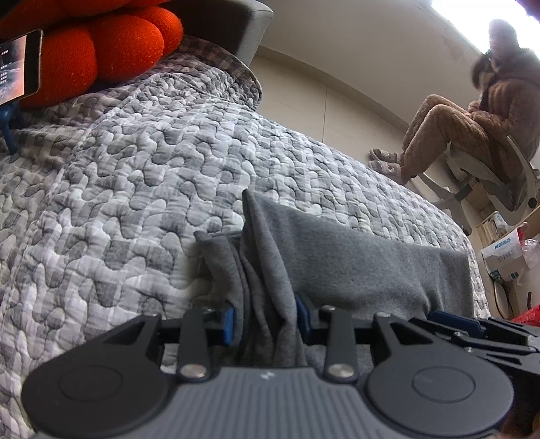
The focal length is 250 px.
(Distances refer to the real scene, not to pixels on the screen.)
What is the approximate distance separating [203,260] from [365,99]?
6.816 ft

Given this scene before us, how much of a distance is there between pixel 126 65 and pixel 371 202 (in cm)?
36.8

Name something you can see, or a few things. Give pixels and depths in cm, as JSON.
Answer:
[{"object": "grey garment", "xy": [354, 263], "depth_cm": 18.2}]

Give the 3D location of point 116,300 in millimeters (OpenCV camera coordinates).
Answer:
(-95, 39, 136)

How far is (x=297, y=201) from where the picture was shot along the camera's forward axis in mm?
246

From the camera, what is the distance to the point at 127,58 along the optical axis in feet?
0.752

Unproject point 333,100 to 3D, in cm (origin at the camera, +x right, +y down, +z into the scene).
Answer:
(47.2, -96.4, 154.4)

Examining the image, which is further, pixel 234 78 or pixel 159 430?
pixel 234 78

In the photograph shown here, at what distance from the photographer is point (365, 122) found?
5.076ft

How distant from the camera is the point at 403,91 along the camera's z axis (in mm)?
1551

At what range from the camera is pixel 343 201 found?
273 millimetres

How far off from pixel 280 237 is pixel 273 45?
1.994m

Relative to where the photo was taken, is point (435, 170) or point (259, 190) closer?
point (259, 190)

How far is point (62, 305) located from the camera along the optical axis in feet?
0.391

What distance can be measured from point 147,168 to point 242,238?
0.361 ft

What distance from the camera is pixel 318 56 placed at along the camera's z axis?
1531 mm

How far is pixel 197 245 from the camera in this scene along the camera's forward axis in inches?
7.01
